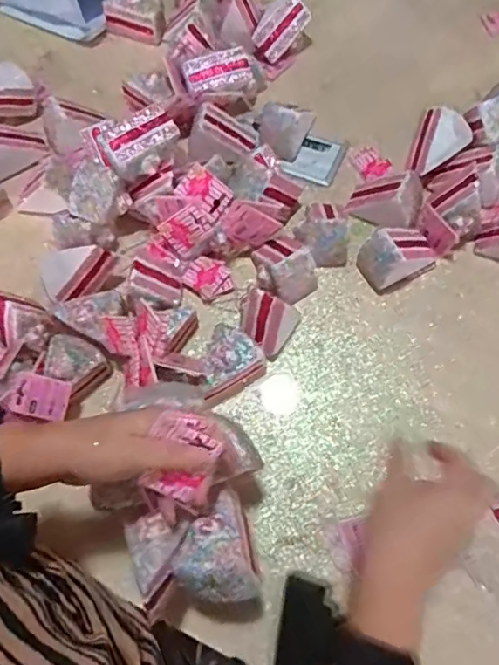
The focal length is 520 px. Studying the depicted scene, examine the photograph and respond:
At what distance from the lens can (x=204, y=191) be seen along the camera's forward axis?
62.6 cm

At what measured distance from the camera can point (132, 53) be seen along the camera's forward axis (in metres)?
0.819

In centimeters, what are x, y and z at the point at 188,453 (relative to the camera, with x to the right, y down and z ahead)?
(-4.6, 9.1, 39.5)

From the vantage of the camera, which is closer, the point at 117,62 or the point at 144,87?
the point at 144,87

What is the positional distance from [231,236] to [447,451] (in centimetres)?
35.0

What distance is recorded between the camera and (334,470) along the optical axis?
1.914 feet

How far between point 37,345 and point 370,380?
0.394 meters

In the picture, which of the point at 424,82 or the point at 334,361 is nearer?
the point at 334,361

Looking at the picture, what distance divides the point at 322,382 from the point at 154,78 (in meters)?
0.476

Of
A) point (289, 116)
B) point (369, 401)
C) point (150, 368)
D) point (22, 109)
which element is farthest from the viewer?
point (22, 109)

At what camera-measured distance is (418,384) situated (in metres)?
0.615

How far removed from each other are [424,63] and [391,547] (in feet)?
2.281

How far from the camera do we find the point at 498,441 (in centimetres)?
59.1

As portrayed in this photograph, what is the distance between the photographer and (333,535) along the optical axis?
56.2cm

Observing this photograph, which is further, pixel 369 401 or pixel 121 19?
pixel 121 19

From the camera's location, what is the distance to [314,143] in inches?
28.74

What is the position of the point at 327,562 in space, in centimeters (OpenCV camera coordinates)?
(8.3, 24.4, 55.6)

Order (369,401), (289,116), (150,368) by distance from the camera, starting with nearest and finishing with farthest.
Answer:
(150,368)
(369,401)
(289,116)

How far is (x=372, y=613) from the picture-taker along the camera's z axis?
36.9 centimetres

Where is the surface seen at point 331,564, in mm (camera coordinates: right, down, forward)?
(87, 245, 556)

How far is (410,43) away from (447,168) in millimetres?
247

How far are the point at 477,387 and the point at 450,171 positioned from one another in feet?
0.910

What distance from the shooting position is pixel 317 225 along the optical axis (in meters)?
0.629
